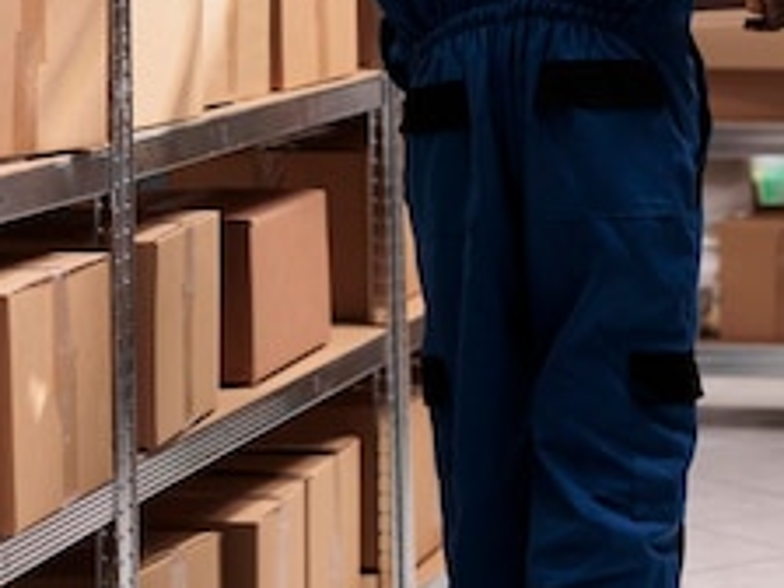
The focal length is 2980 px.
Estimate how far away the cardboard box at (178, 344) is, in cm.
424.6
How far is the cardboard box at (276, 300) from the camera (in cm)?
473.2
